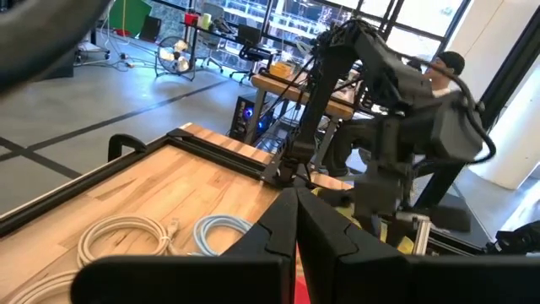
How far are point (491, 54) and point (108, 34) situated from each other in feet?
19.95

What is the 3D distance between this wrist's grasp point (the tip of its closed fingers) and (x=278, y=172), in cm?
69.3

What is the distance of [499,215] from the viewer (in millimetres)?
3262

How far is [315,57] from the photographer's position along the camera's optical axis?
1.929ft

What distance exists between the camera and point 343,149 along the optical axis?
2466 millimetres

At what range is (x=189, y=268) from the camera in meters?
0.04

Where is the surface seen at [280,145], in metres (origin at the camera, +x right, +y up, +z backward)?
(0.025, 0.027, -0.796)

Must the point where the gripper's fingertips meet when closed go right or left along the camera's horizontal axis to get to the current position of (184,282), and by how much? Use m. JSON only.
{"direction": "left", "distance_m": 0.022}

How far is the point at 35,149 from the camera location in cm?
205.5

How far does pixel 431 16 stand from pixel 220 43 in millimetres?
3409

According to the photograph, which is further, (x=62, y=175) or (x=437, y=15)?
(x=437, y=15)

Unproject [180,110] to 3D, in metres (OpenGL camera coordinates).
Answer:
(-1.161, 0.572, -3.483)

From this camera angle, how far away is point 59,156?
2.06 metres

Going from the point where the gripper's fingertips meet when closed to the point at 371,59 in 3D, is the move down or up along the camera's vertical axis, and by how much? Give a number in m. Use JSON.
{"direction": "up", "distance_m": 0.167}

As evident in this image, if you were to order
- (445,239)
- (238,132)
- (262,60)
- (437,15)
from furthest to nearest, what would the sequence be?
(262,60) > (437,15) > (238,132) > (445,239)

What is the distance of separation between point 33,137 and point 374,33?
2.70 meters

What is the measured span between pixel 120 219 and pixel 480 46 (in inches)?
183.65

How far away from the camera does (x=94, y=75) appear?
367.8 centimetres

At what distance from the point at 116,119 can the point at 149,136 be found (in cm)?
44.5

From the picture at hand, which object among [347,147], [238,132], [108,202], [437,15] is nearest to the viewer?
[108,202]

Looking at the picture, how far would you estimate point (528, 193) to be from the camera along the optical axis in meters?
3.96

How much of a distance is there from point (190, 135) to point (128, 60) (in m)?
4.42

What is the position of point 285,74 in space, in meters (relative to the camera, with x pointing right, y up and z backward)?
(0.107, 0.628, -2.137)

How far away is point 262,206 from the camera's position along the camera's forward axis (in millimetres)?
708

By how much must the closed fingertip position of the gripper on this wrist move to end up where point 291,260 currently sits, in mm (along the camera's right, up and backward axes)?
(-6, -4, 50)

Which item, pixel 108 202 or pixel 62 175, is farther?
pixel 62 175

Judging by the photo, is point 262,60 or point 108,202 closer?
point 108,202
